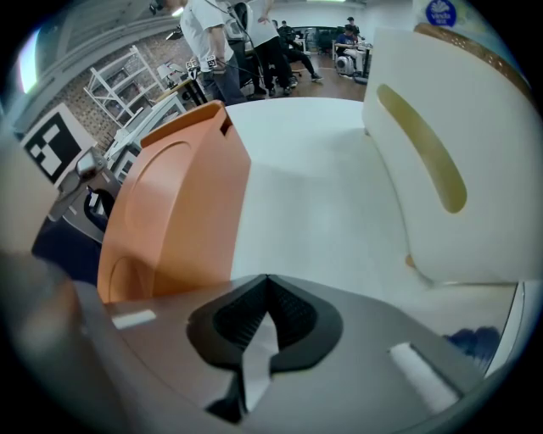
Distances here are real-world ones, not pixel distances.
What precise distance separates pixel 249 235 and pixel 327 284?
8.4cm

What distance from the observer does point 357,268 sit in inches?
3.69

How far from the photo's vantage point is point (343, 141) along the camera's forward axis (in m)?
0.142

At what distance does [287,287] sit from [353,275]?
59 millimetres

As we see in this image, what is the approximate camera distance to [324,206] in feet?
0.389

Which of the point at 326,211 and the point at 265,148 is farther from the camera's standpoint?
the point at 265,148

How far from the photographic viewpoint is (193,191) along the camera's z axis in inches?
3.19

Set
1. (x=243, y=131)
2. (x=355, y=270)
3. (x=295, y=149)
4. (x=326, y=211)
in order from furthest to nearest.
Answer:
1. (x=243, y=131)
2. (x=295, y=149)
3. (x=326, y=211)
4. (x=355, y=270)

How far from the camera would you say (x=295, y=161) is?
0.144 m

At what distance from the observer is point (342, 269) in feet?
0.315

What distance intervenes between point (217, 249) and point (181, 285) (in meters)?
0.040

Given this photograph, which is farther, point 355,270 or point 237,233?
point 237,233

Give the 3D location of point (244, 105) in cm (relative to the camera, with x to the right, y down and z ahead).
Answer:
(-5.9, -24.0, 22.6)

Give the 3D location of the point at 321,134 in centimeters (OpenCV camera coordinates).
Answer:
(6.9, -11.1, 15.2)

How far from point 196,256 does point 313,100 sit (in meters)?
0.300

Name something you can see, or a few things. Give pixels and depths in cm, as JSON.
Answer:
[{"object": "box", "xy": [174, 204], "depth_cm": 6.8}]

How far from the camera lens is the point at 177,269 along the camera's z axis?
0.221ft

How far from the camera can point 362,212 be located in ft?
0.357
